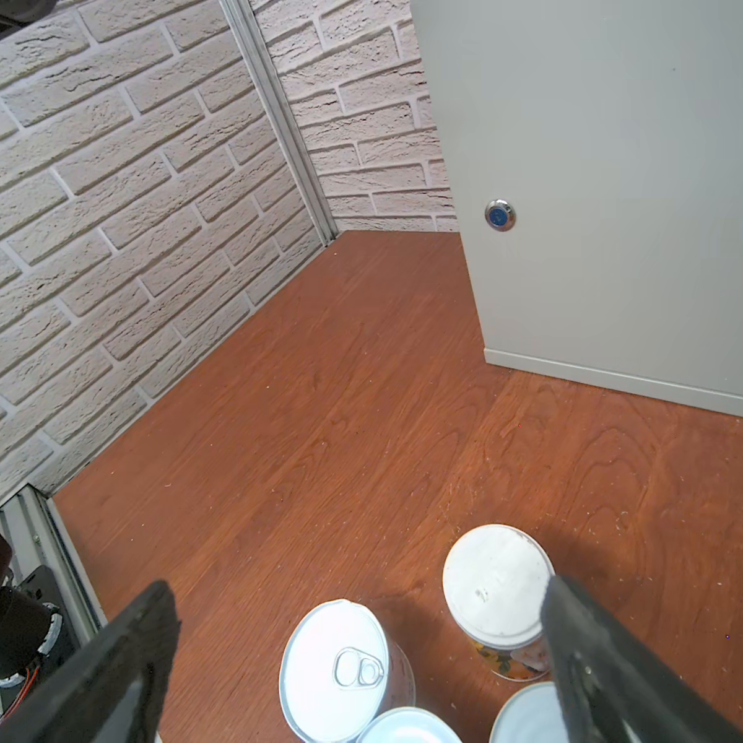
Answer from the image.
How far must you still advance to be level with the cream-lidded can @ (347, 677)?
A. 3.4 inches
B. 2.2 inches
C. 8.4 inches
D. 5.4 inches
A
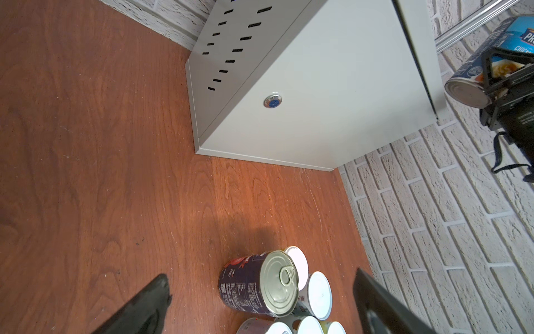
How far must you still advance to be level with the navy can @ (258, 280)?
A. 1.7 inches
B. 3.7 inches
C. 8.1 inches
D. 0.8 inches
B
